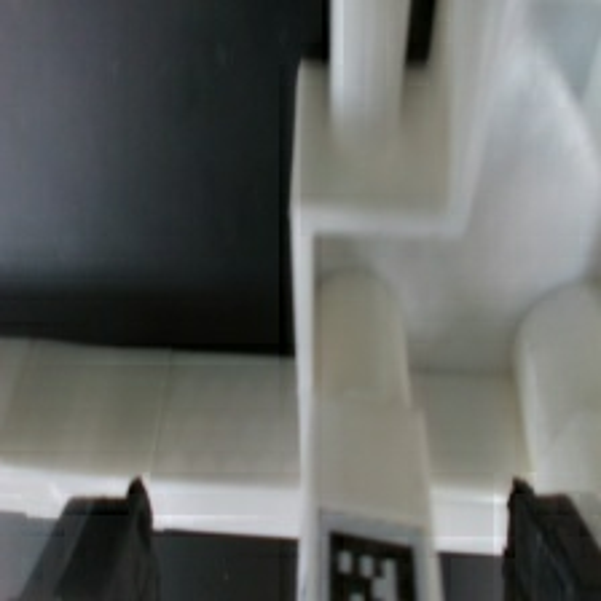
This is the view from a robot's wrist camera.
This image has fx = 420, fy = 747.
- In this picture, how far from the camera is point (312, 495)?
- 10.2 cm.
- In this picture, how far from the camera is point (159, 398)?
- 15.1 cm.
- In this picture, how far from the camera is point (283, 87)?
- 10.7 cm.
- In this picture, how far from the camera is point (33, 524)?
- 22.6 cm.
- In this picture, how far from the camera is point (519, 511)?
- 7.8 cm.
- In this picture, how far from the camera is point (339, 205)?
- 8.4 cm.
